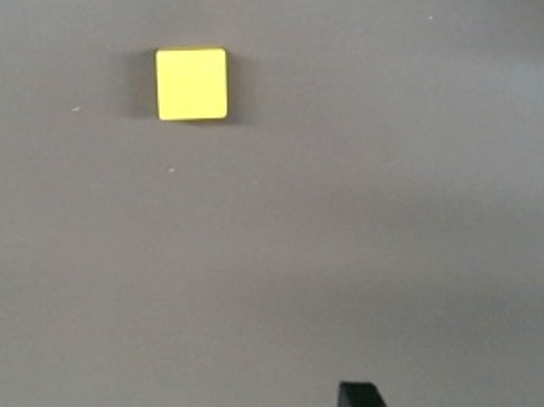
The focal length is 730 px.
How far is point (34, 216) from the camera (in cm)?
59.4
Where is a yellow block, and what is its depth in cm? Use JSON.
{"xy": [194, 75], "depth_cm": 52.2}
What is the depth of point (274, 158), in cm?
58.1
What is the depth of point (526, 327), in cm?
60.4
